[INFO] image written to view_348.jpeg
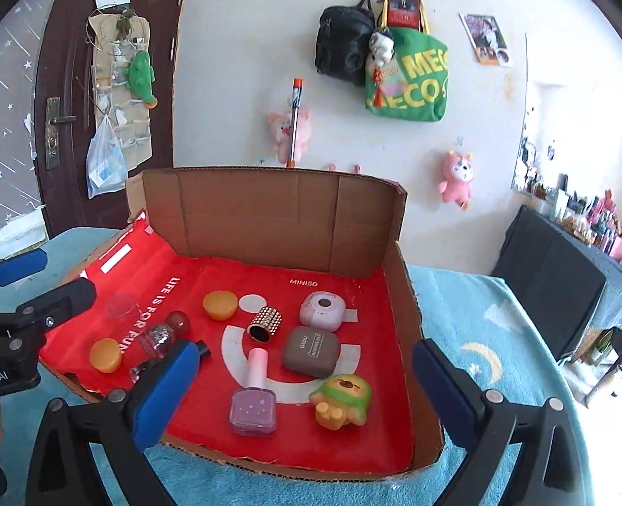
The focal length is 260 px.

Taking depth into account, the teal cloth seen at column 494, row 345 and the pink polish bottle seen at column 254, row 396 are 28 cm apart.
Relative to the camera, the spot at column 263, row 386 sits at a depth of 18 cm.
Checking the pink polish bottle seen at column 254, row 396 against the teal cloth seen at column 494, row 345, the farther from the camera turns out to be the teal cloth.
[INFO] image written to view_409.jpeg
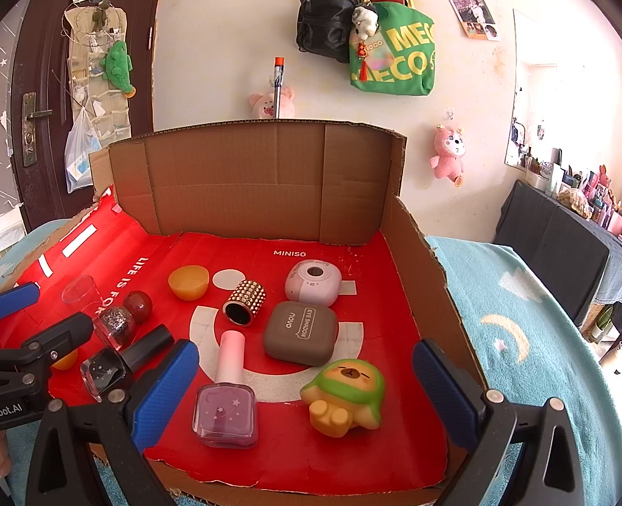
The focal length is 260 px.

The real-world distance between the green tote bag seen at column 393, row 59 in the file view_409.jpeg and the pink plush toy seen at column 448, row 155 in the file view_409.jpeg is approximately 43 cm.
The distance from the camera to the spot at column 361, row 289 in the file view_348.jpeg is 33 cm.
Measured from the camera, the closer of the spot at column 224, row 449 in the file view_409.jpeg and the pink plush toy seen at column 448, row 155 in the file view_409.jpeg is the spot at column 224, row 449 in the file view_409.jpeg.
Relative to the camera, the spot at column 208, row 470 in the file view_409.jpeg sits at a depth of 9 cm.
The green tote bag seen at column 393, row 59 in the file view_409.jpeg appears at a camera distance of 68 cm.
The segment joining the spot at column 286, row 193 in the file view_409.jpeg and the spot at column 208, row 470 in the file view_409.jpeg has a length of 25 cm.
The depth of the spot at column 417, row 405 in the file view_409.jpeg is 12 cm.
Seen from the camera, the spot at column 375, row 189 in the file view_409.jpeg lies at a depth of 26 cm.
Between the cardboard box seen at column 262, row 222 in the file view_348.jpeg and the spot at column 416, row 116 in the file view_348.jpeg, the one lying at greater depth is the spot at column 416, row 116 in the file view_348.jpeg.
